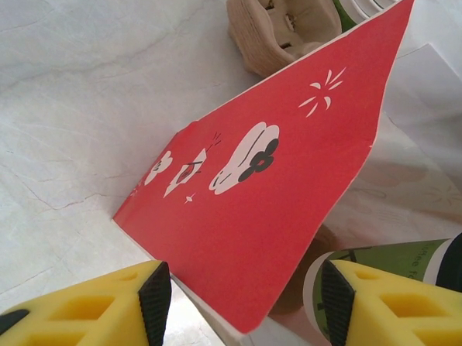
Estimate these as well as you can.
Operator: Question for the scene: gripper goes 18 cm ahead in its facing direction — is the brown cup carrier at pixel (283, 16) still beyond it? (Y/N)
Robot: Y.
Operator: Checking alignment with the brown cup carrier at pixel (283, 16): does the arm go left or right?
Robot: Right.
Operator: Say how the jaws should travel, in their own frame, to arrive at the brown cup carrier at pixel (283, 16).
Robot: Right: 4.5 cm, up: 6.9 cm and forward: 31.1 cm.
